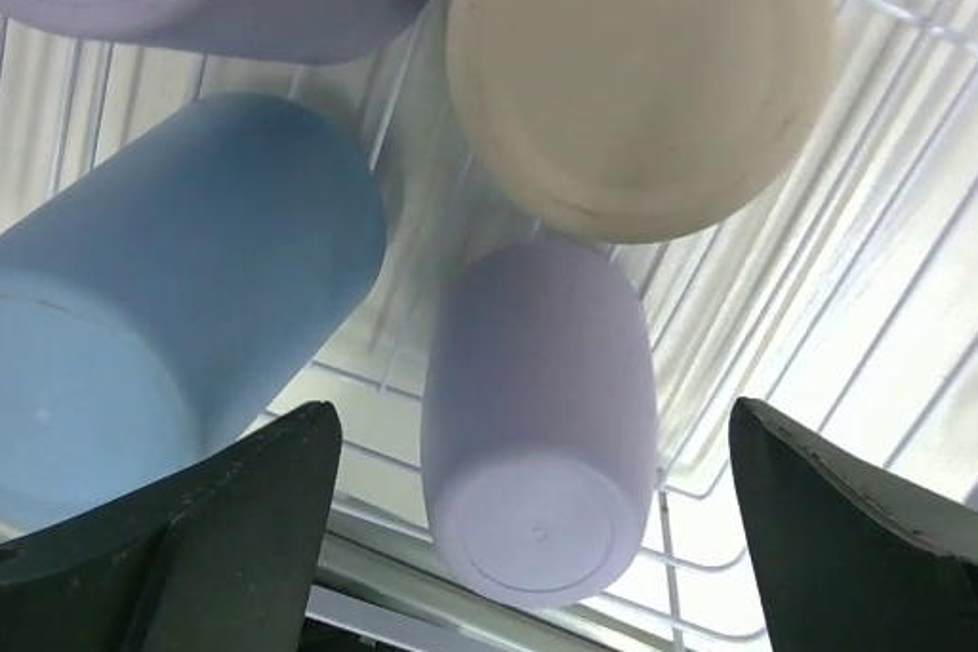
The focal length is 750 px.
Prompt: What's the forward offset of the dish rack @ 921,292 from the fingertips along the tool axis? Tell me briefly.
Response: About 11.3 centimeters, forward only.

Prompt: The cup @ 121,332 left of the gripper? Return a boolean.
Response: true

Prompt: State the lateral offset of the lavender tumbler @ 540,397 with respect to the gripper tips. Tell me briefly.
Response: Probably 0.2 centimeters to the right.

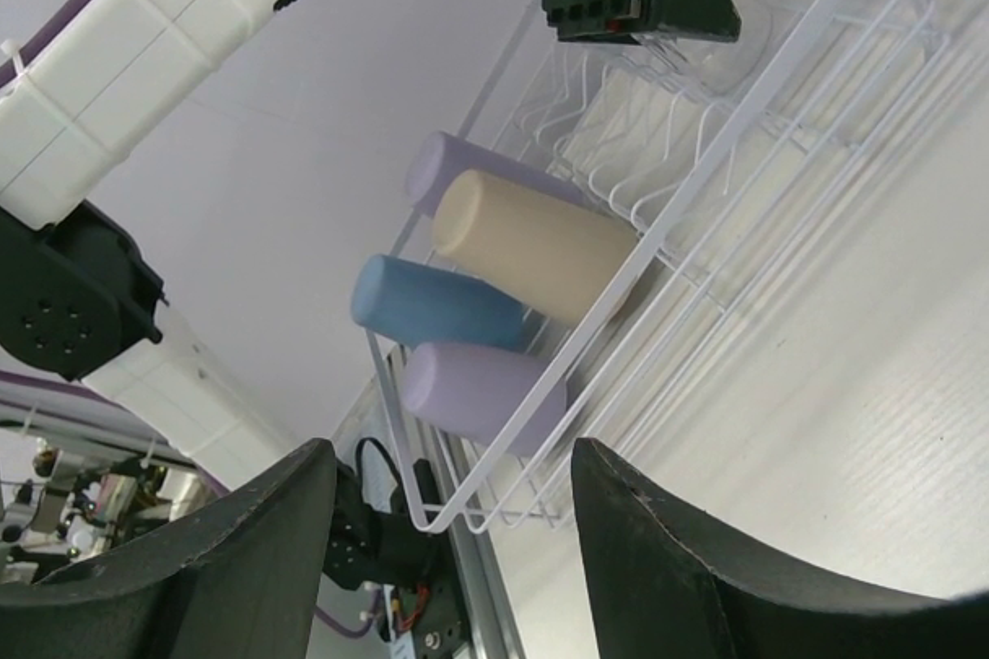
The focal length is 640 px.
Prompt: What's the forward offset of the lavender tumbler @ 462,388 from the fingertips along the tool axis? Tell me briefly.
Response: About 19.0 centimeters, forward only.

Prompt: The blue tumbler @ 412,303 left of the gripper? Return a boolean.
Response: true

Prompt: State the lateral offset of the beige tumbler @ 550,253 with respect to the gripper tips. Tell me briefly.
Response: Probably 5.8 centimeters to the right.

